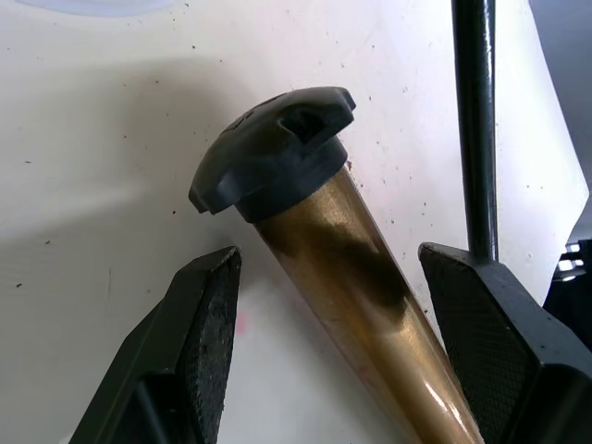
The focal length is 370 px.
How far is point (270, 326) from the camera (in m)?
0.107
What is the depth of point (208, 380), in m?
0.069
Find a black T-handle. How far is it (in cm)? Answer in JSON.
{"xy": [275, 149], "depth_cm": 7.7}
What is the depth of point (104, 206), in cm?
8.8
